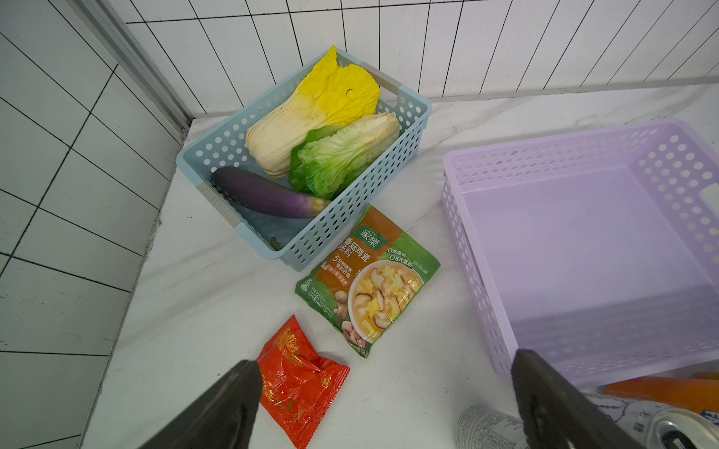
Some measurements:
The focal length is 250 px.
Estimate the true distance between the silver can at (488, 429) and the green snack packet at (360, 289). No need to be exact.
~18 cm
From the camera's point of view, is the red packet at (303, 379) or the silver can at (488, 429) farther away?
the red packet
